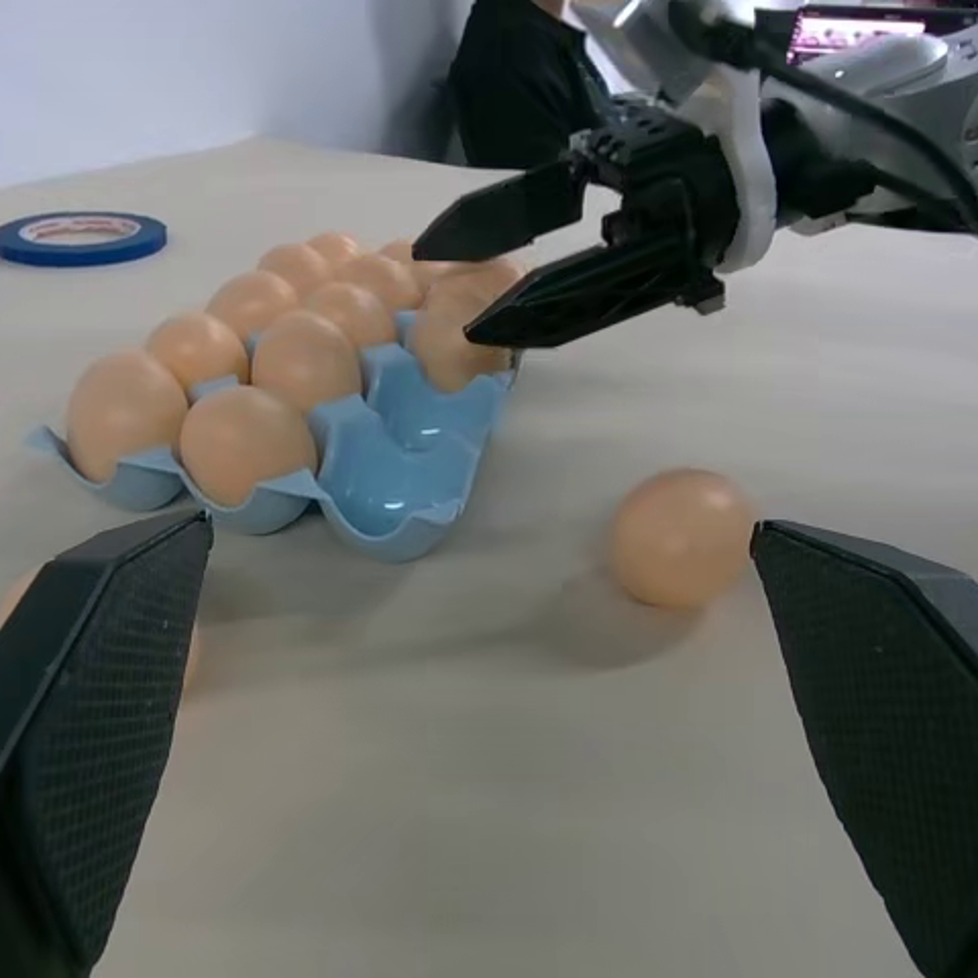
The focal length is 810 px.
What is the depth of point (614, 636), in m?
0.24
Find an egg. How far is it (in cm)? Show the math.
Location: (127, 408)
Edges: (68, 440), (174, 379)
Size in the image = √((174 - 68)² + (440 - 379)²) = 122 px
Physical size ≈ 4.0 cm
Depth = focal length · physical size / size in the image = 810 · 4.0 / 122 = 26.6 cm
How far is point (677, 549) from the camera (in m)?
0.23
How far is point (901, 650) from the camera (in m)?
0.07
